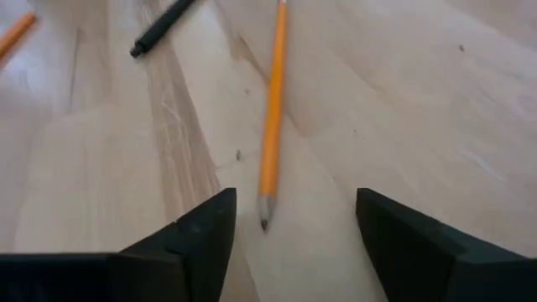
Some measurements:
what sideways move puts the gripper in line with the black pen @ column 161, row 27?
=> left by 9.3 cm
what sideways move puts the gripper in line with the orange pencil @ column 270, row 109?
=> left by 1.0 cm
6 cm forward along the gripper axis — would that still leave it short of the black pen @ column 161, row 27? (yes/no)
=> yes
Identify whether the end effector should move up or down in the wrist image to point at the orange pencil @ column 270, row 109.
=> up
how far do I still have to push forward to be even with the orange pencil @ column 270, row 109
=> 5.0 cm
Homework: in the wrist camera image, how far above or below the gripper axis is the black pen @ column 161, row 27?
=> up by 7.3 cm
